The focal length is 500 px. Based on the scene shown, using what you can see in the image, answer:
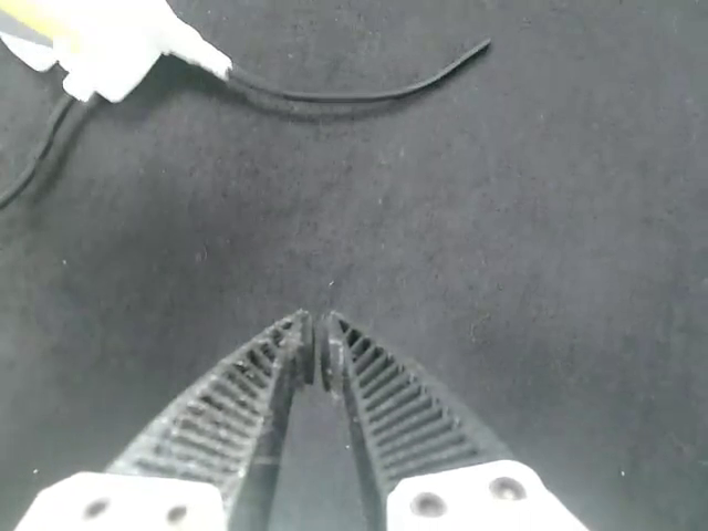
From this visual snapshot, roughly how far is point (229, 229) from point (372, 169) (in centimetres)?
6.5

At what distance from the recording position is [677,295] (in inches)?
7.71

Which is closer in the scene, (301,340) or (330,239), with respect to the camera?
(301,340)

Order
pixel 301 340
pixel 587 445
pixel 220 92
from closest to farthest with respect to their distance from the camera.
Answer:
pixel 301 340 < pixel 587 445 < pixel 220 92

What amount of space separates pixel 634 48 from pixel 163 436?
24.8cm

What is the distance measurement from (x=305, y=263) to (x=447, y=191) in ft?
0.219

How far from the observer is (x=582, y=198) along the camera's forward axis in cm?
20.8

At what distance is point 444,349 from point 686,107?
0.151 m

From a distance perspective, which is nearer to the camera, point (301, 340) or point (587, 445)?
point (301, 340)

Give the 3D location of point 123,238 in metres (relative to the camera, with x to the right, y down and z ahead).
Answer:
(-0.093, -0.008, 0.210)

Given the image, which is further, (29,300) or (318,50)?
(318,50)

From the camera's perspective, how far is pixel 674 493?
0.177 m

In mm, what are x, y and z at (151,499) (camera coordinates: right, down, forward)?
(-29, 36, 75)

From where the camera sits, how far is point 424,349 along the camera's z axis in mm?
193

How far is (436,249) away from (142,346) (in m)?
0.123

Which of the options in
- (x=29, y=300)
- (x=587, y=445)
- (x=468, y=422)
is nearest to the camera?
(x=468, y=422)

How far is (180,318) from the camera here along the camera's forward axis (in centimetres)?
20.0

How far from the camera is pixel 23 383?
0.194m

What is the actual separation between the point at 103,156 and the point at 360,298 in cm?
12.9

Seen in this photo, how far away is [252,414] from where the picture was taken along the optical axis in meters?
0.096

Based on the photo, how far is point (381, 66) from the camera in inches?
9.02

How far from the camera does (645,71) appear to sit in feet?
0.734

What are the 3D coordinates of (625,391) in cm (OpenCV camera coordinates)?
(10.3, 4.9, 18.7)
